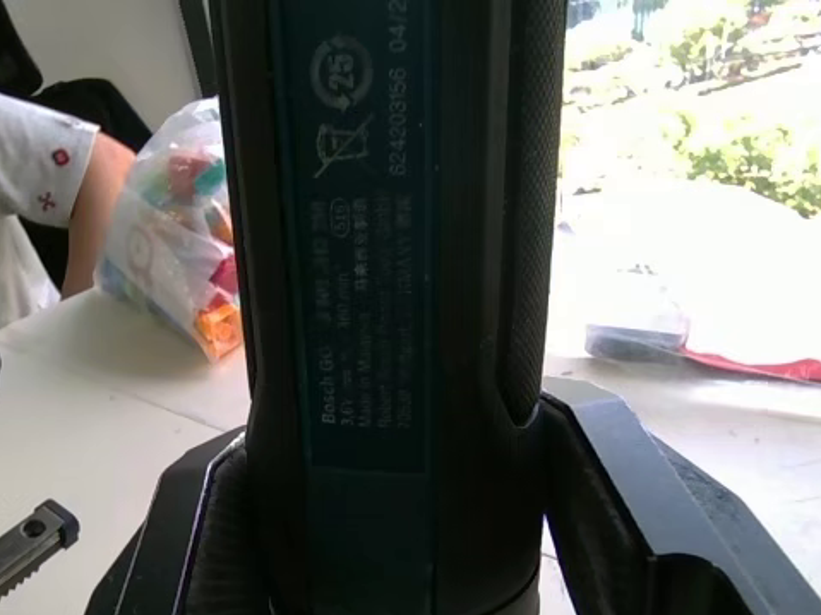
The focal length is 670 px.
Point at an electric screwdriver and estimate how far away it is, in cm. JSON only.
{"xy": [391, 127], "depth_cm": 6.0}
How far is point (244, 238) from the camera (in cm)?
6.9
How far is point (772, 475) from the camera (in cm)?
28.2
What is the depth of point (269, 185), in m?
0.065
